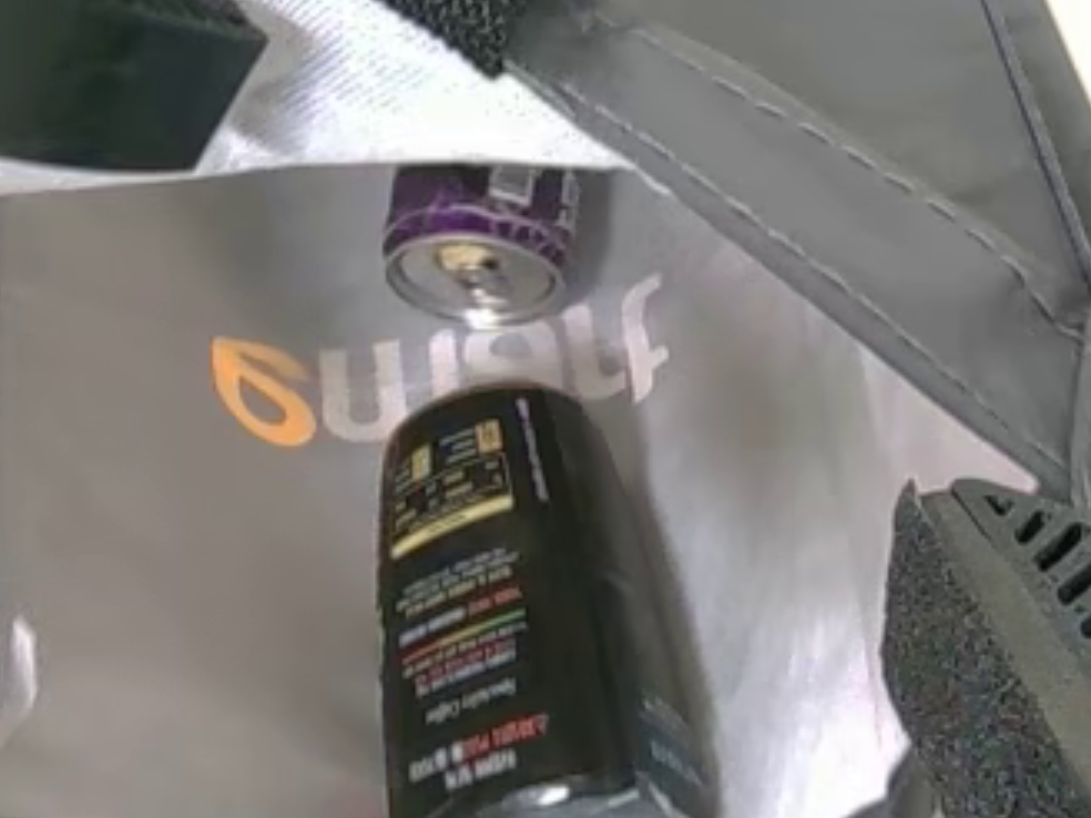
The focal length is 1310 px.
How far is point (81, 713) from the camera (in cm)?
26.3
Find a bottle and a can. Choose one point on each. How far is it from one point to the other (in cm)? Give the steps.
Bottle: pixel (547, 773), depth ~ 28.0 cm
Can: pixel (480, 234), depth ~ 34.9 cm
Offset across the image ~ 12.7 cm
Depth offset = 34.9 - 28.0 = 6.9 cm
Straight-line distance = sqrt(offset across the image**2 + depth offset**2) = sqrt(12.7**2 + 6.9**2) = 14.5 cm
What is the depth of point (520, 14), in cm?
14.3
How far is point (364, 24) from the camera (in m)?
0.169
